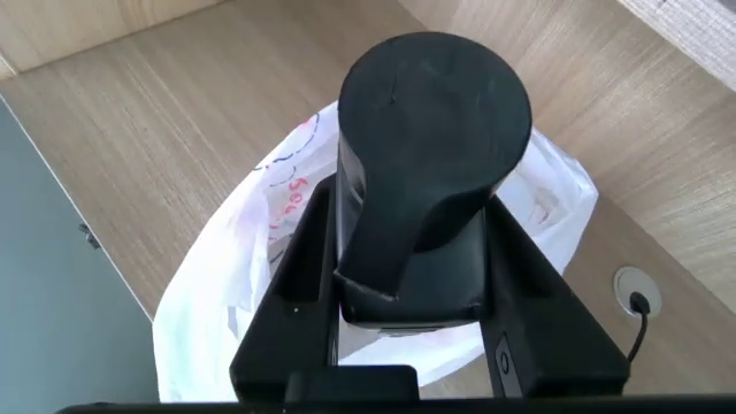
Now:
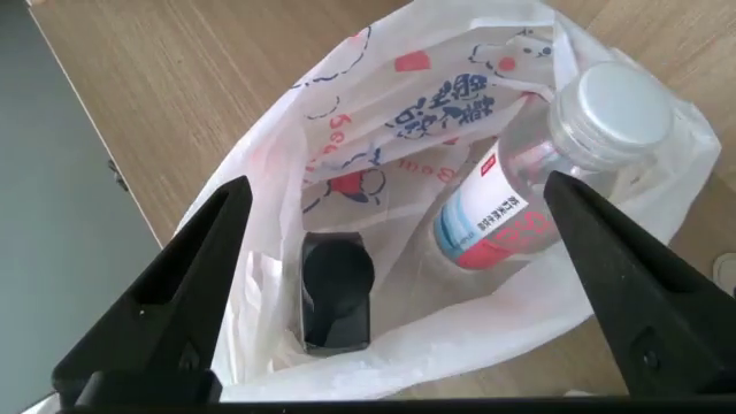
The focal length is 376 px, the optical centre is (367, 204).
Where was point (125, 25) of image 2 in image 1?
[92, 98]
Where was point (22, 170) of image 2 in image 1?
out of view
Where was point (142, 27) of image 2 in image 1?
[107, 98]
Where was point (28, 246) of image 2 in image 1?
out of view
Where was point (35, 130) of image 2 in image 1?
out of view
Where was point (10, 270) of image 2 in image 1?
out of view
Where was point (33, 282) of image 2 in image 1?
out of view
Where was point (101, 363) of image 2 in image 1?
on the gripper
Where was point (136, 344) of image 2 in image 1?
on the gripper
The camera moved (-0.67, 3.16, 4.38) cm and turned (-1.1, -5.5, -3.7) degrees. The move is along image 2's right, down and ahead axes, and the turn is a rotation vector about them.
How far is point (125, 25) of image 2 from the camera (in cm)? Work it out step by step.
Same point in image 1: (92, 98)
Lens distortion: small
Without the rotation = (92, 98) rotated by (1.1, 5.5, 3.7) degrees = (150, 81)
Disparity in y = 81 − 25 = 56 px
Pixels from centre = 81 − 204 = -123 px
Depth = (focal length × move down − pixels from centre × move ahead) / disparity = (376 × 3.16 − (-123) × 4.38) / 56 = (1188.16 − (-538.74)) / 56 = 1726.9 / 56 = 30.8 cm
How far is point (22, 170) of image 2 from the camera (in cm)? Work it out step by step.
Same point in image 1: out of view, so can't triangulate
Depth by eye ≈ 82.0 cm
